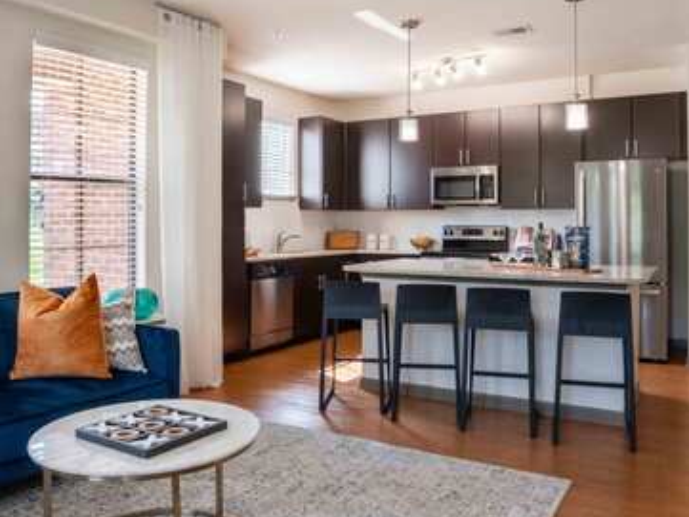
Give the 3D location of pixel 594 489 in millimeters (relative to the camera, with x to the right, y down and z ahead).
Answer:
(1161, 1067, 2916)

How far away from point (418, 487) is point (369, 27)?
333 cm

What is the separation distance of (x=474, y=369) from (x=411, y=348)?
518 mm

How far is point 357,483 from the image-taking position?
9.69ft

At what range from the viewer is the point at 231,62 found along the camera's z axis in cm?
572

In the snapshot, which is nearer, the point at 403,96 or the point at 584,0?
the point at 584,0

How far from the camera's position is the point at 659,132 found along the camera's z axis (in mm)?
5498

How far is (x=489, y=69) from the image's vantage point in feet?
19.5

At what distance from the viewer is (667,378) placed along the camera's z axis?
4872 millimetres

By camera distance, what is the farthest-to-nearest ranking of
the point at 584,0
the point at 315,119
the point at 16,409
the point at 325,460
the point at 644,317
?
1. the point at 315,119
2. the point at 644,317
3. the point at 584,0
4. the point at 325,460
5. the point at 16,409

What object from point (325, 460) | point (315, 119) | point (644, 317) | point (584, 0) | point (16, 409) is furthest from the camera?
point (315, 119)

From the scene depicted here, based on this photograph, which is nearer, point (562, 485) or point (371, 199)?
point (562, 485)

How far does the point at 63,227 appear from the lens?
12.8ft

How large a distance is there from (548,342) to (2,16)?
3.83 meters

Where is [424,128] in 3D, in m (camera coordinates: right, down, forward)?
(0.89, -1.45, 6.79)

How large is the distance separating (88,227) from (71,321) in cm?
109

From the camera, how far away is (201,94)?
14.7 ft

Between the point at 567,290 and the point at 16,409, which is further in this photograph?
the point at 567,290

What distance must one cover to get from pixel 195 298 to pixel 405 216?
11.2ft

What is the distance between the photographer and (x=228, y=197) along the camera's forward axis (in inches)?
201

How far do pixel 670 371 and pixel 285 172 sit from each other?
427 centimetres

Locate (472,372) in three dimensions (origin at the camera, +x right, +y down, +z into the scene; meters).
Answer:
(0.79, 0.70, 3.86)

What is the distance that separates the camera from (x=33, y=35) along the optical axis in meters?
3.64
